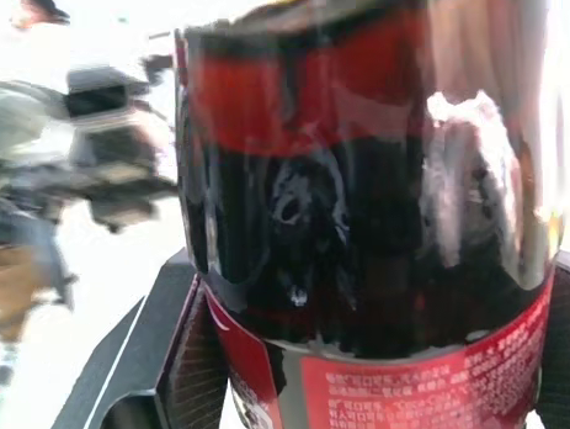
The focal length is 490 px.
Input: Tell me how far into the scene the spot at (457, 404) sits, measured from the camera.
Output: 5.9 cm.
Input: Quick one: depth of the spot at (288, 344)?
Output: 5.9 cm.
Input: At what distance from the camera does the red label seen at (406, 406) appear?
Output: 5.7 cm.
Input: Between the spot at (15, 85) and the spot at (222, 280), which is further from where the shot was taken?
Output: The spot at (15, 85).
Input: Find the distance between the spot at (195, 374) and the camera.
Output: 6.6 cm.
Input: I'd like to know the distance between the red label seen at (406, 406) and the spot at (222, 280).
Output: 2.7 cm.
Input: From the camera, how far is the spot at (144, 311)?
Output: 6.8 cm.
